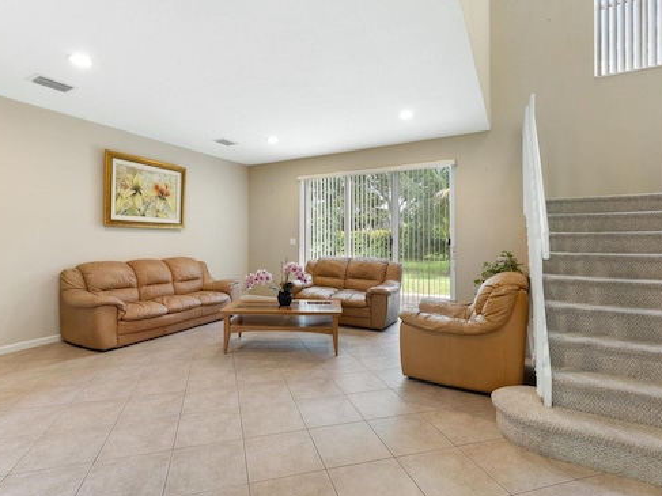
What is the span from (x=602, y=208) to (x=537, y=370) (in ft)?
7.67

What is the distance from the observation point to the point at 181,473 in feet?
5.82

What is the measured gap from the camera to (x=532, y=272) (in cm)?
253

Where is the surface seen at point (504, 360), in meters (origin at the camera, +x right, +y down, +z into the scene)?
(1.26, 0.82, 2.66)

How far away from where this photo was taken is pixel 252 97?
3.46 meters

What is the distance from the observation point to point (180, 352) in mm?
3605

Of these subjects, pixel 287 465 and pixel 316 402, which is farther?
pixel 316 402

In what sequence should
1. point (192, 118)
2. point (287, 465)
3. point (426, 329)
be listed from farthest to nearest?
point (192, 118), point (426, 329), point (287, 465)

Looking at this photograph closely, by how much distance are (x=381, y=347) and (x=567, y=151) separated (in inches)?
130

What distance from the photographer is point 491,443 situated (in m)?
2.13

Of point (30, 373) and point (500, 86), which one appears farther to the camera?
point (500, 86)

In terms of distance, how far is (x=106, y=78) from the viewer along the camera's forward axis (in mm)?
2984

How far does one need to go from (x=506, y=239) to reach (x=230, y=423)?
4.00 meters

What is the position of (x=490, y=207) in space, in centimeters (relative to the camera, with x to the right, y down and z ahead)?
(210, -56, 477)

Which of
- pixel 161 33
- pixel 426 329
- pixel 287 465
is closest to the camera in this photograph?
pixel 287 465

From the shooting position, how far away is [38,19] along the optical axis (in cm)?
214

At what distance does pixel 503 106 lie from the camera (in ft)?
15.4

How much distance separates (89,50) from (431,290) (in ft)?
15.8

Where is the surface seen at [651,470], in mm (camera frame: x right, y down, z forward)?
(1539, 1071, 1816)

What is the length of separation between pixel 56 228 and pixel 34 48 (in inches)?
82.6

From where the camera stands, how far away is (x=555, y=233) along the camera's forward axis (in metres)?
3.39

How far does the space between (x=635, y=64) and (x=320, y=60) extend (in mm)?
3902
